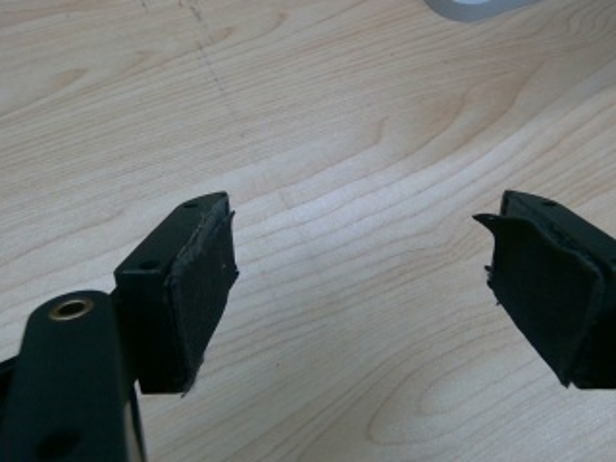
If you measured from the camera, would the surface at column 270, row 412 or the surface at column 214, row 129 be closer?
the surface at column 270, row 412
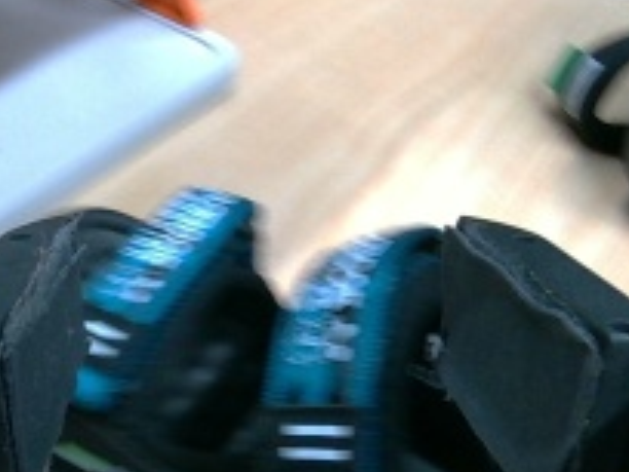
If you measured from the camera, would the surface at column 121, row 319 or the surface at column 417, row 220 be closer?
the surface at column 121, row 319
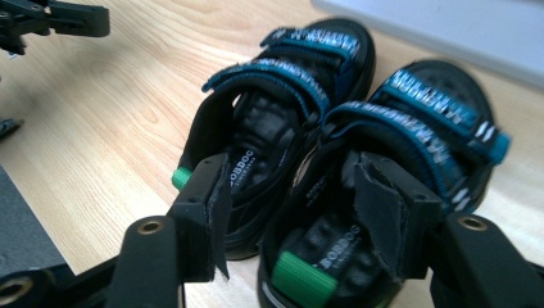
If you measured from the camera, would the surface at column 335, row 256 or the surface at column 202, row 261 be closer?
the surface at column 202, row 261
